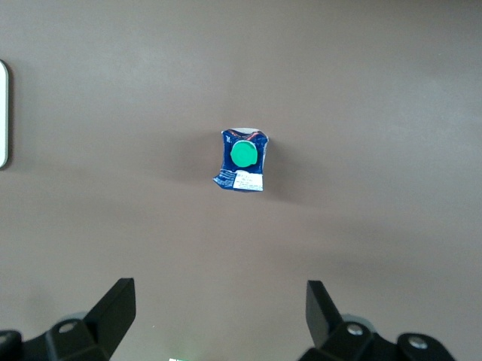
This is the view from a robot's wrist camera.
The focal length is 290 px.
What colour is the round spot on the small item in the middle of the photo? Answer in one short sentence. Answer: The round spot is green.
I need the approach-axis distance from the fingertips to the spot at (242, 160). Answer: Approximately 214 mm
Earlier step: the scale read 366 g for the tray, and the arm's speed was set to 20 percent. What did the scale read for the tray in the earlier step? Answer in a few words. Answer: 366 g
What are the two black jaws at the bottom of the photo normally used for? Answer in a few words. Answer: Gripping and picking up objects
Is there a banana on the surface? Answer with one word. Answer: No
